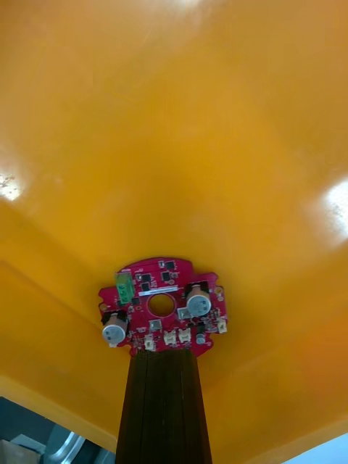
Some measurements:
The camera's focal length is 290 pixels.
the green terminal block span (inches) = 0.8
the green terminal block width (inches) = 0.4
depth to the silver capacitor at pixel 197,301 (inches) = 7.3
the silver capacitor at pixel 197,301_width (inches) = 0.6
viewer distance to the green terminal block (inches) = 7.3
